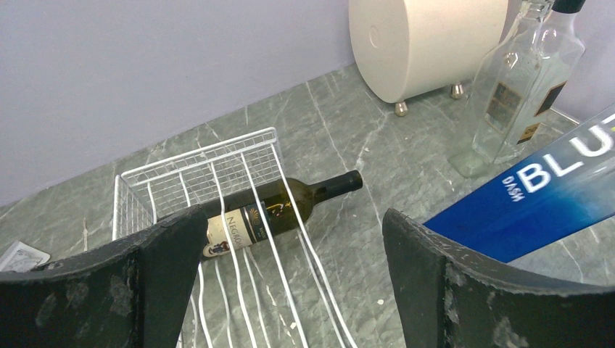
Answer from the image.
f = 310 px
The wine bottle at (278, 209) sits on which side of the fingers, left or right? Should be left.
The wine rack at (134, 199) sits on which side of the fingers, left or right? Should be left.
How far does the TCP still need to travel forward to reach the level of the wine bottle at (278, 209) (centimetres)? 14.7 centimetres along the approach axis.
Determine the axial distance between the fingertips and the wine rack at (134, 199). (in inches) Around 5.7 inches forward.
